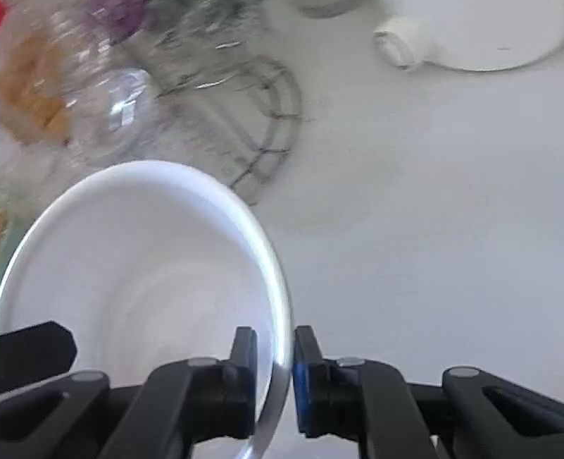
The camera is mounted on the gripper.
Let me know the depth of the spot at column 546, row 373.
The camera is 0.254 m from the spot at column 546, row 373.
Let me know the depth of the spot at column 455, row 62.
The camera is 0.345 m from the spot at column 455, row 62.
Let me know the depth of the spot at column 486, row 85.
The camera is 0.344 m from the spot at column 486, row 85.
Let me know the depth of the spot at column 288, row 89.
The camera is 0.411 m from the spot at column 288, row 89.
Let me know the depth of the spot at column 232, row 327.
The camera is 0.163 m from the spot at column 232, row 327.
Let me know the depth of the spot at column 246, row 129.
The camera is 0.409 m from the spot at column 246, row 129.
